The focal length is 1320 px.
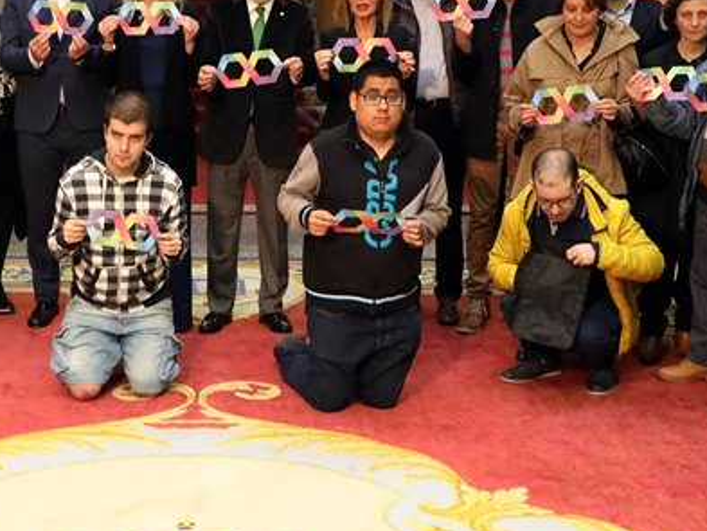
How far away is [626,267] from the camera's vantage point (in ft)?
15.5

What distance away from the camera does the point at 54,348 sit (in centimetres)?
463

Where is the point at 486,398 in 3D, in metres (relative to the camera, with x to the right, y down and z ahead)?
(0.46, 0.46, 4.69)

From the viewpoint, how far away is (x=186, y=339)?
5328 mm

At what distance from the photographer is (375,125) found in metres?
4.55

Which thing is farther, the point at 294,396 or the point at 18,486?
the point at 294,396

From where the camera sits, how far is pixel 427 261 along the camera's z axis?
678cm

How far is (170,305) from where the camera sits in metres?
4.78

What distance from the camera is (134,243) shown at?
4551 millimetres

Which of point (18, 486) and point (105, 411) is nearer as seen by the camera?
point (18, 486)

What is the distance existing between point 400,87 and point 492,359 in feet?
3.86

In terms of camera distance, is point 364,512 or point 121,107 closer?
point 364,512

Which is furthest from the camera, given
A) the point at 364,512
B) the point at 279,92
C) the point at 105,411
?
the point at 279,92

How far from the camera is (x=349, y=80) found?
5184 millimetres

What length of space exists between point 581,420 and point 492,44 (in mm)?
1602

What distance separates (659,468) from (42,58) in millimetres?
2687

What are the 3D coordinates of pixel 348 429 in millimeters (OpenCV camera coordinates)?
(-22, 531, 4350)

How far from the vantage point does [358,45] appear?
4.90 metres

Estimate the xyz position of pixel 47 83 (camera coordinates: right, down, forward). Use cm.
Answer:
(-121, -72, 512)

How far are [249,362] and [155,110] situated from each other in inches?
42.0

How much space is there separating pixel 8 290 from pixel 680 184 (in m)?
3.00

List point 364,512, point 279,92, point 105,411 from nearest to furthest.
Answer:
point 364,512, point 105,411, point 279,92

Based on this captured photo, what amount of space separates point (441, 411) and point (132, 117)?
4.79ft
